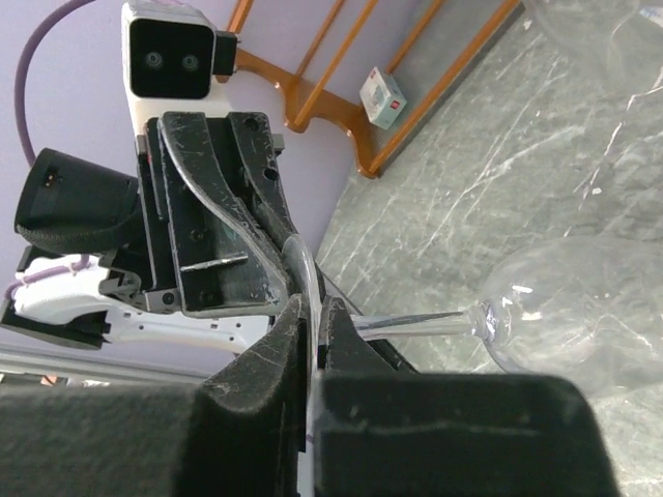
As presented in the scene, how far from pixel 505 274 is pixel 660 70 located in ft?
0.72

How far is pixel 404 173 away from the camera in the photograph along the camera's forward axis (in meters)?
0.68

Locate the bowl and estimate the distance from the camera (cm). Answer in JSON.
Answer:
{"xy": [606, 311], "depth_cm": 34.7}

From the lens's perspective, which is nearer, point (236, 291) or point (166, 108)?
point (236, 291)

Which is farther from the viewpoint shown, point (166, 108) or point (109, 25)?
point (109, 25)

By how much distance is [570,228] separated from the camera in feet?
1.33

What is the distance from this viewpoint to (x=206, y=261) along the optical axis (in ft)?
0.68

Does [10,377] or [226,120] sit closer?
[226,120]

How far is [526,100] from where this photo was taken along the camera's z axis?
49.7 centimetres

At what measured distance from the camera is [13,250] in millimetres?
754

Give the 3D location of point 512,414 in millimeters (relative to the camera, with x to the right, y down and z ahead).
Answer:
(13, 12, 33)

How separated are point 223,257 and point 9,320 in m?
0.40

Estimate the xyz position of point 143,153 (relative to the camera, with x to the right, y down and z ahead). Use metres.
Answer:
(-0.095, -0.048, 0.227)

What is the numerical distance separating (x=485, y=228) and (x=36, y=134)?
2.252ft

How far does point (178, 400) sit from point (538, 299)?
427 millimetres

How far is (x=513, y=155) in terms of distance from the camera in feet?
1.61

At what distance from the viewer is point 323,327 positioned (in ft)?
0.37

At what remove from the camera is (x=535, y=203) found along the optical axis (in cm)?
44.9
